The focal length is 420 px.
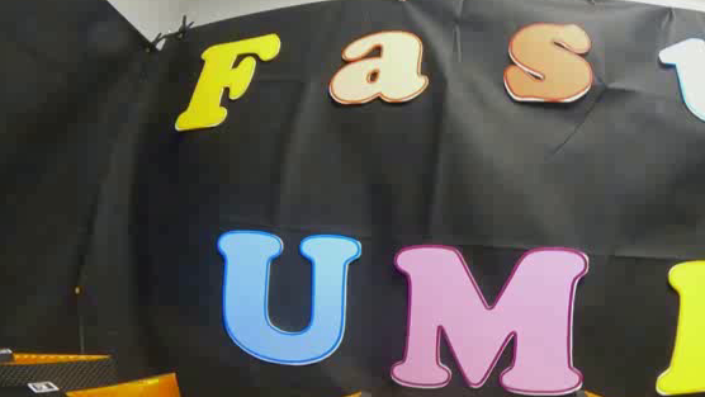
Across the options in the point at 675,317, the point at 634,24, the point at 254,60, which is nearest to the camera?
the point at 675,317

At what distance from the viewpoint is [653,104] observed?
0.632 m

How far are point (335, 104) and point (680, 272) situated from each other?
794 millimetres

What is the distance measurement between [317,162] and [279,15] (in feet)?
1.844

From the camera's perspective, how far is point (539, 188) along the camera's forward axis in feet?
2.192

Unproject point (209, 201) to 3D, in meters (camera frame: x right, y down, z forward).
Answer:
(-0.333, 0.002, 0.898)

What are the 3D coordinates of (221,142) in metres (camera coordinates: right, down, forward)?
(-0.323, -0.152, 0.940)

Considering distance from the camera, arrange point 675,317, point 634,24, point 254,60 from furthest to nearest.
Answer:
1. point 254,60
2. point 634,24
3. point 675,317

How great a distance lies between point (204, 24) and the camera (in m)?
1.252

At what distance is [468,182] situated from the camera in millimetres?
715

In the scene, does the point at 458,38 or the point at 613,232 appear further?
the point at 458,38

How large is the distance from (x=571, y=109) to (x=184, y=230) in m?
0.893

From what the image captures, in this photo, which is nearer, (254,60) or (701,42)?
(701,42)

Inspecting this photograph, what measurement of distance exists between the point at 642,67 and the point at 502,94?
33.0 cm

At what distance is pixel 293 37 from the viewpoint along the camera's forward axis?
3.229 feet

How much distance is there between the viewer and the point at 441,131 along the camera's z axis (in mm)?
763

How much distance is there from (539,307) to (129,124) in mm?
1215

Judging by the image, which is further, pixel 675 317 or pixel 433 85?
pixel 433 85

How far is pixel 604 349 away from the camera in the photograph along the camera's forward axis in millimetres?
546

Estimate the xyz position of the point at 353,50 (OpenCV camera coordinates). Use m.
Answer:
(-0.017, -0.394, 0.904)

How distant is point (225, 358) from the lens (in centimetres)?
78.2

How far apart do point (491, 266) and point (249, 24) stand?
992 mm

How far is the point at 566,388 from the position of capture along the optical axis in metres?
0.546
